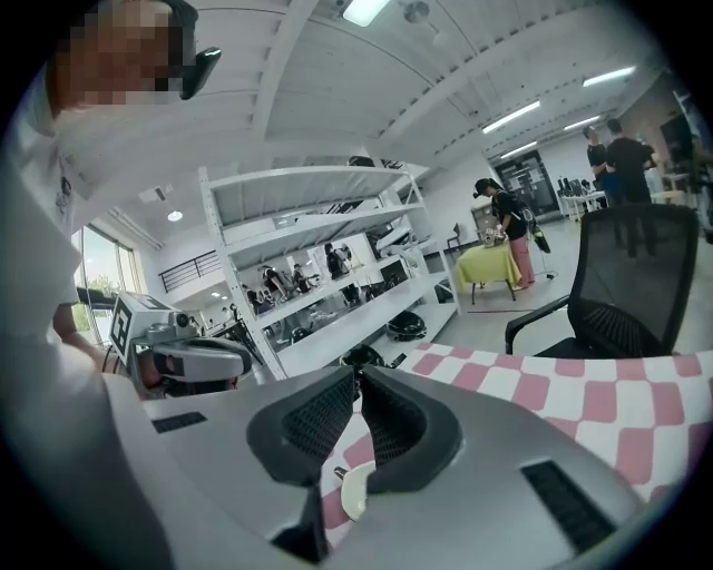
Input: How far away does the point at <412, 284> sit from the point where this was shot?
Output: 197.4 centimeters
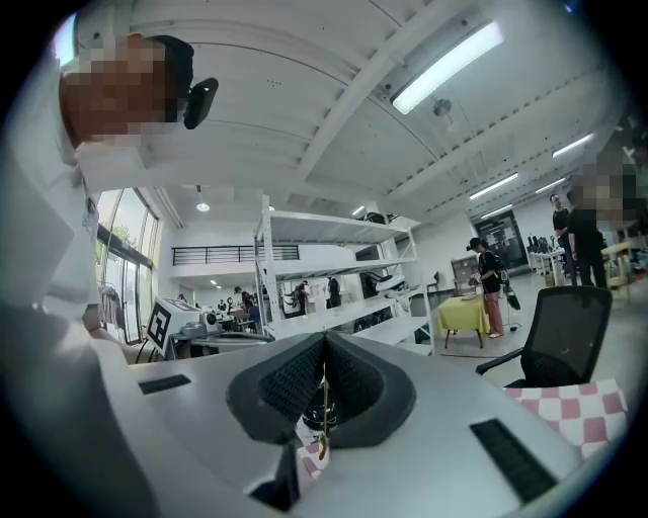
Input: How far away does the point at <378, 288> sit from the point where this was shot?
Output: 175.6 centimeters
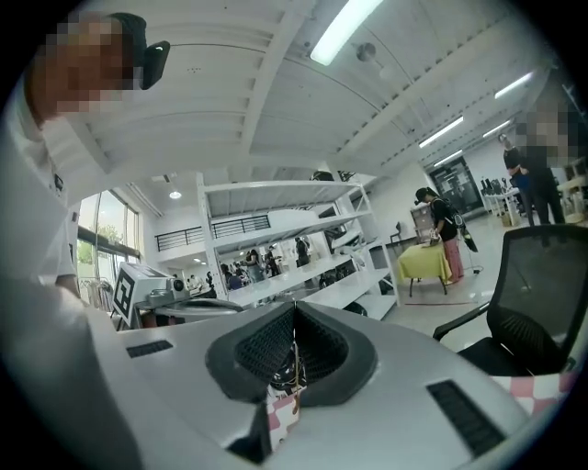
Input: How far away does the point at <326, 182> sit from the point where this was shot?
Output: 151.8 centimeters
